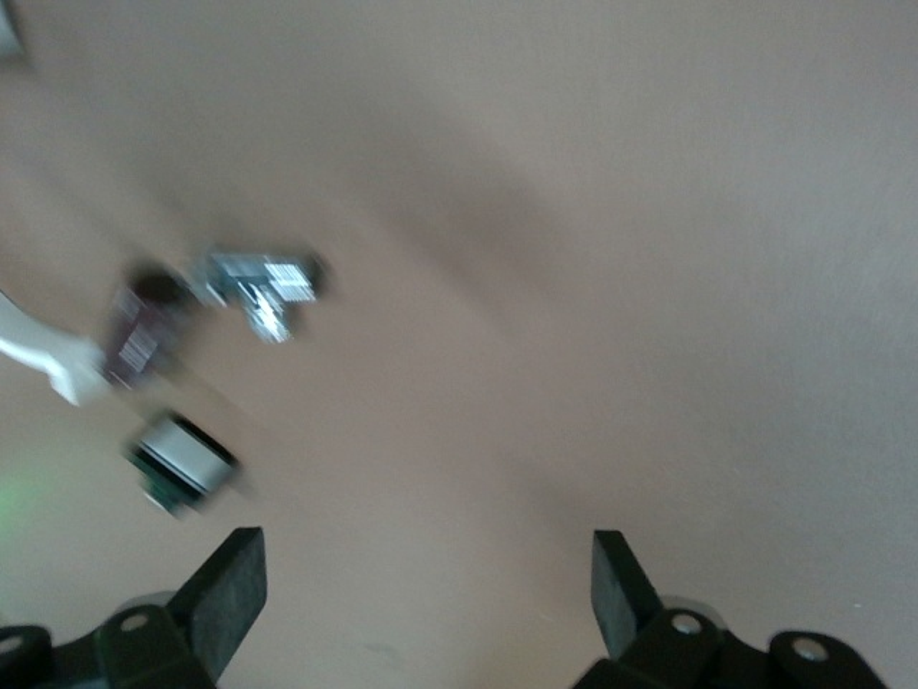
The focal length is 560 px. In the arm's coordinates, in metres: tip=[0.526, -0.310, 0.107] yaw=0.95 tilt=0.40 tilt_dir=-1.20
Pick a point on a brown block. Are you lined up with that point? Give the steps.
Brown block: at (144, 327)
Going straight down, the gripper lands at: (494, 388)
Error right in the picture ≈ -0.164 m
Error up in the picture ≈ 0.029 m
Picture right, in the arm's axes = (cos(yaw), sin(yaw)) = (cos(0.95), sin(0.95)) = (0.582, 0.813)
Picture up, in the arm's axes = (-sin(yaw), cos(yaw)) = (-0.813, 0.582)
Move = error right × picture right + error up × picture up = -0.164 × (0.582, 0.813) + 0.029 × (-0.813, 0.582) = (-0.119, -0.116) m
Goal = tip + move = (0.526, -0.310) + (-0.119, -0.116) = (0.407, -0.426) m
Length of the move = √((-0.119)² + (-0.116)²) = 0.166 m
Lined up (within 0.02 m)? 0.166 ≥ 0.02, so no
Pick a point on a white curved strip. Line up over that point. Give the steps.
White curved strip: at (42, 352)
Going straight down, the gripper lands at: (494, 388)
Error right in the picture ≈ -0.247 m
Error up in the picture ≈ 0.004 m
Picture right, in the arm's axes = (cos(yaw), sin(yaw)) = (cos(0.95), sin(0.95)) = (0.582, 0.813)
Picture up, in the arm's axes = (-sin(yaw), cos(yaw)) = (-0.813, 0.582)
Move = error right × picture right + error up × picture up = -0.247 × (0.582, 0.813) + 0.004 × (-0.813, 0.582) = (-0.147, -0.198) m
Goal = tip + move = (0.526, -0.310) + (-0.147, -0.198) = (0.379, -0.508) m
Length of the move = √((-0.147)² + (-0.198)²) = 0.247 m
Already lined up (within 0.02 m)? 0.247 ≥ 0.02, so no
